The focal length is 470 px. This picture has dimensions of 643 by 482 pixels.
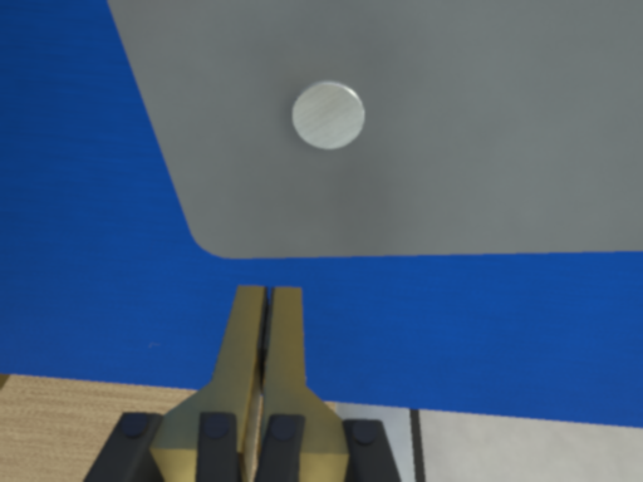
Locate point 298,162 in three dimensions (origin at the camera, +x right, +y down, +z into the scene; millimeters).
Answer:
(-8, -26, 156)

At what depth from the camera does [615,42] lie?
124 mm

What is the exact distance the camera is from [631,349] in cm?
21.3

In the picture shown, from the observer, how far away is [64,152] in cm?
15.9

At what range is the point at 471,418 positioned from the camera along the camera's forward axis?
1506 mm

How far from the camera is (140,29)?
129mm

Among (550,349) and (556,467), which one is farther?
(556,467)

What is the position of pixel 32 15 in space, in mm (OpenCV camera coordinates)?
(-79, -62, 129)

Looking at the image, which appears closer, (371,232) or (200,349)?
(371,232)

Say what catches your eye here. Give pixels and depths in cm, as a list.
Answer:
- coin (328, 114): 14.1 cm

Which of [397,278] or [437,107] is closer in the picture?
[437,107]

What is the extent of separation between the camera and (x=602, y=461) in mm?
1430

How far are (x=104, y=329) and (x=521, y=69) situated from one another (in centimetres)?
20.7

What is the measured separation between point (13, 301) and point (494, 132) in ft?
0.708

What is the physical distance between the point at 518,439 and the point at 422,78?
159.5 centimetres

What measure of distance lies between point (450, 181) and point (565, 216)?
4.4 centimetres

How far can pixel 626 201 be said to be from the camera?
158 millimetres

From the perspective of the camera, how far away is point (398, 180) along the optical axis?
0.518 feet
